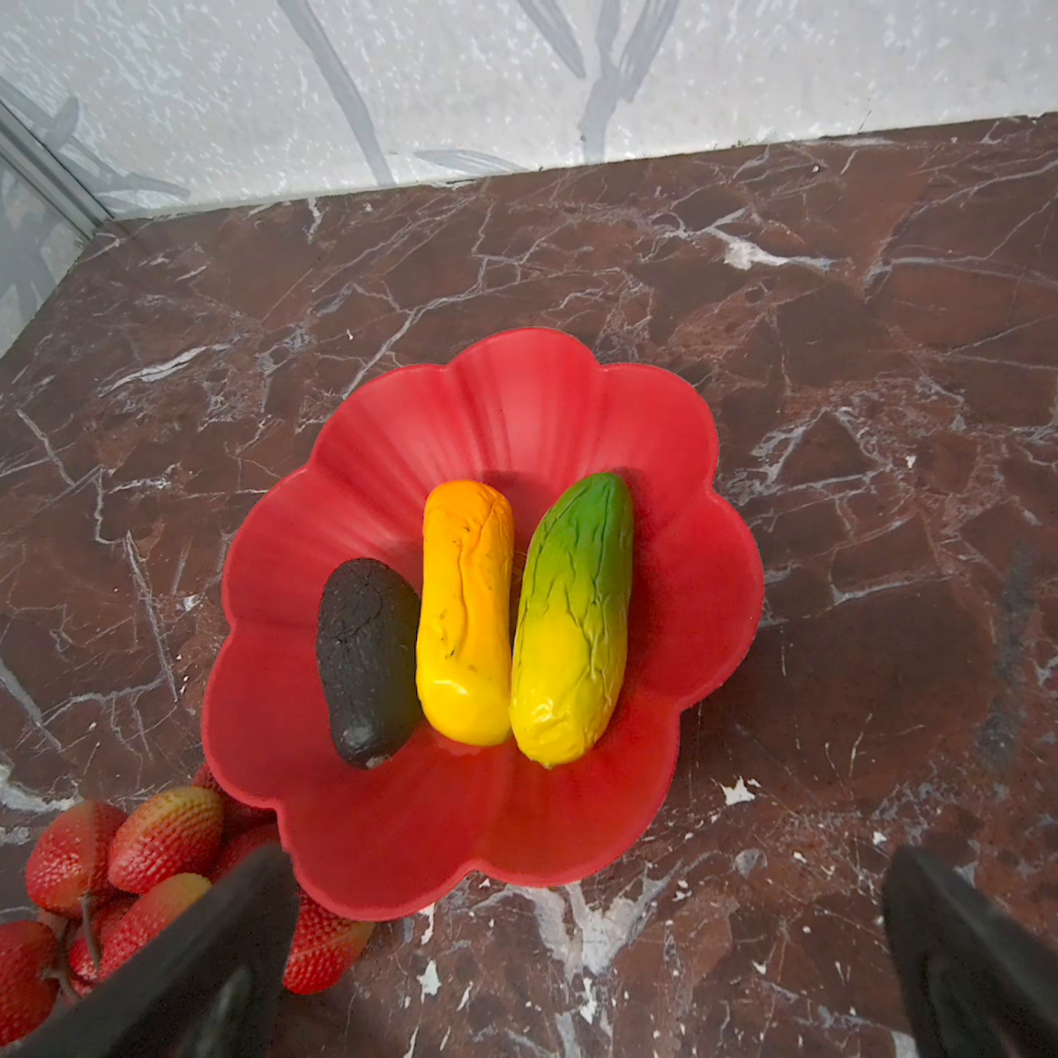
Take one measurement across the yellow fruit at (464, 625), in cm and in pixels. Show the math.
Real size ≈ 11.5 cm
Edges: (462, 741), (467, 480)
Size in pixels = √((467 − 462)² + (741 − 480)²) = 261 px
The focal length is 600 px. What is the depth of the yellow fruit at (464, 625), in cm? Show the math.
Depth = focal length × real size / size in pixels = 600 × 11.5 / 261 = 26.4 cm
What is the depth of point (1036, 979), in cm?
6.6
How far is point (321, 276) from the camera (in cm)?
48.3
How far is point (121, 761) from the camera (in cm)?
32.7
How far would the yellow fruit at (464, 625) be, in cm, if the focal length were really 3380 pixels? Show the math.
Depth = focal length × real size / size in pixels = 3380 × 11.5 / 261 = 148.9 cm
